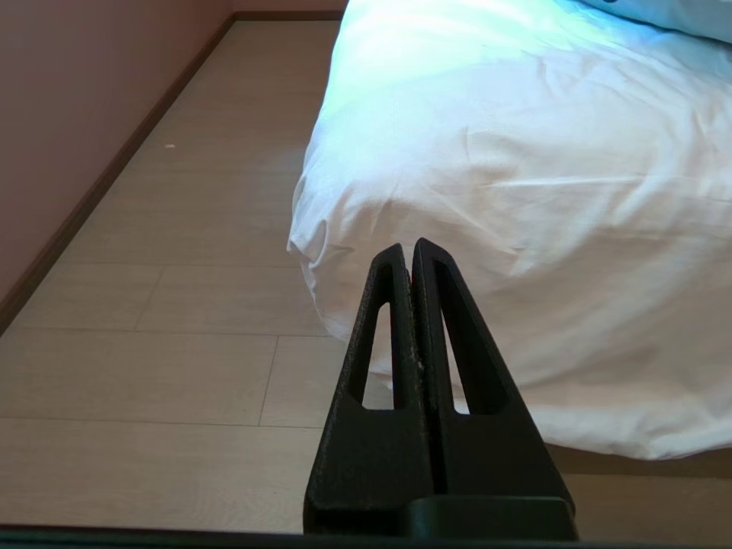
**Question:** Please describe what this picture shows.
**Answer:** The picture shows a closed black gripper in front of a bed with a white cover, beside a light wood-look floor and a pinkish wall with a brown baseboard.

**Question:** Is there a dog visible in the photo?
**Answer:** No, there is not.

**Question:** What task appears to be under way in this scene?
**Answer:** The gripper appears to be approaching the bed, perhaps to adjust its white cover, although the exact task is not clear.

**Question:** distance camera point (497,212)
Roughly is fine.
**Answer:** Roughly 390 millimeters

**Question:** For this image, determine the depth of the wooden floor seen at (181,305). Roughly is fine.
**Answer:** Roughly 1051 millimeters

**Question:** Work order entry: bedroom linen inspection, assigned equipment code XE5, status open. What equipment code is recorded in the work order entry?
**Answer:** The recorded equipment code is XE5.

